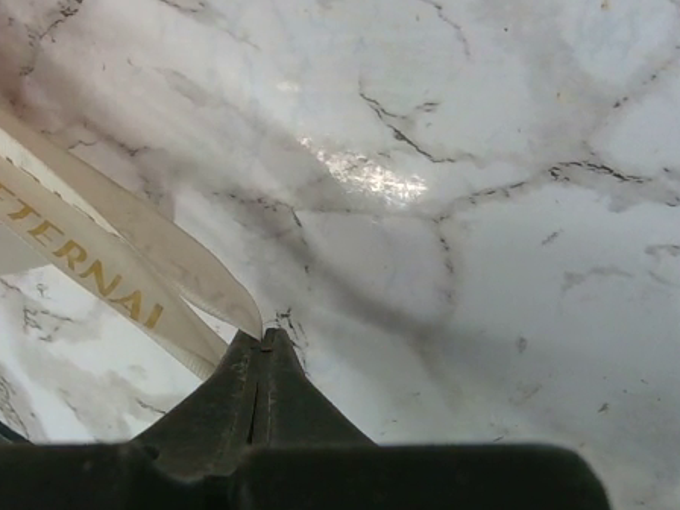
**Give me the range from the camera to pixel x=163, y=29.
(A) 0.360 meters (B) 0.166 meters**
(B)

**Tell me how far into the scene pixel x=582, y=380 sits, measured from the camera.
(A) 0.154 meters (B) 0.334 meters (C) 0.227 meters (D) 0.493 meters**
(A)

**In terms of distance from the camera, does pixel x=366, y=219 exceed pixel x=170, y=443?
(A) Yes (B) No**
(A)

**Say the depth of pixel x=484, y=103.
(A) 0.289 meters (B) 0.141 meters (C) 0.034 meters (D) 0.069 meters**
(B)

**From the camera, how far is pixel x=173, y=434?
(A) 0.166 meters (B) 0.080 meters**
(B)

**In this picture, how far from the camera is pixel x=365, y=389?
(A) 0.180 meters (B) 0.308 meters (C) 0.061 meters (D) 0.105 meters**
(A)

